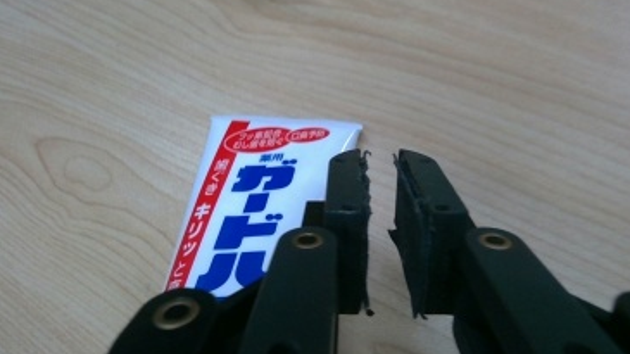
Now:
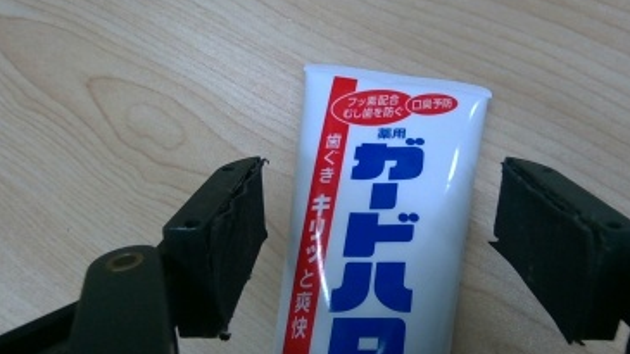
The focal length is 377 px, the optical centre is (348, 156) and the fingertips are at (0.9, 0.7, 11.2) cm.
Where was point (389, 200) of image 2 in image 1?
[260, 205]
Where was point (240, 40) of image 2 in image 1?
[167, 103]
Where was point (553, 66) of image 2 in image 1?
[416, 105]
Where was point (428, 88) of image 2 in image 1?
[307, 124]
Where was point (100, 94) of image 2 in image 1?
[46, 151]
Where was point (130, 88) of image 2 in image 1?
[71, 145]
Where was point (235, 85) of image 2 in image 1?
[159, 137]
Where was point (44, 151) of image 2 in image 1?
out of view
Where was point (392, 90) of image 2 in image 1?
[276, 127]
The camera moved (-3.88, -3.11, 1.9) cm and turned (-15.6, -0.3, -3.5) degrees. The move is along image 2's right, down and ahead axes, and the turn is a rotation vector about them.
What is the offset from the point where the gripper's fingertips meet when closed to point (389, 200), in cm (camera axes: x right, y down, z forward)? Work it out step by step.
Same point in image 1: (260, 205)
Lens distortion: small
Corrected for the turn = (260, 205) rotated by (15.6, 0.3, 3.5) degrees = (262, 96)
Parallax in x = 262 - 389 = -127 px
Pixels from centre = 262 - 348 = -86 px
Depth = (focal length · move right - pixels from centre · move ahead) / parallax = (377 · (-3.88) - (-86) · 1.9) / (-127) = (-1462.76 - (-163.4)) / (-127) = -1299.36 / (-127) = 10.2 cm
Right of the camera = (x - centre x) · depth / focal length = (389 - 348) · 10.2 / 377 = 1.1 cm
Down from the camera = (y - centre y) · depth / focal length = (200 - 156) · 10.2 / 377 = 1.2 cm
Offset = (right, down, depth) - fingertips = (1.1, 1.2, 10.2) - (0.9, 0.7, 11.2) = (0.2, 0.5, -1.0) cm
Between the fingers? yes
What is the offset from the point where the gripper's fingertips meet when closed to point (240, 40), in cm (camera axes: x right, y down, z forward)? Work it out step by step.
Same point in image 1: (167, 103)
Lens distortion: small
Corrected for the turn = (167, 103) rotated by (15.6, 0.3, 3.5) degrees = (161, -21)
Parallax in x = 161 - 240 = -79 px
Pixels from centre = 161 - 348 = -187 px
Depth = (focal length · move right - pixels from centre · move ahead) / parallax = (377 · (-3.88) - (-187) · 1.9) / (-79) = (-1462.76 - (-355.3)) / (-79) = -1107.46 / (-79) = 14.0 cm
Right of the camera = (x - centre x) · depth / focal length = (240 - 348) · 14.0 / 377 = -4.0 cm
Down from the camera = (y - centre y) · depth / focal length = (40 - 156) · 14.0 / 377 = -4.3 cm
Offset = (right, down, depth) - fingertips = (-4.0, -4.3, 14.0) - (0.9, 0.7, 11.2) = (-4.9, -5.0, 2.8) cm
Between the fingers? no
